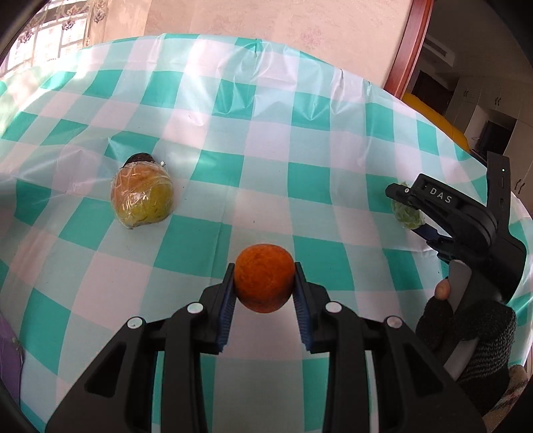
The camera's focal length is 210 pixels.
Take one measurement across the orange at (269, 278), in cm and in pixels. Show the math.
True span ≈ 3.0 cm
Opposite edges: (234, 274), (293, 282)
Span in the image = √((293 - 234)² + (282 - 274)²) = 60 px
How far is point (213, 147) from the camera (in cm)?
25.0
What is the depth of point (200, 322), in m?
0.069
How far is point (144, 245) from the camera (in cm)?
14.6
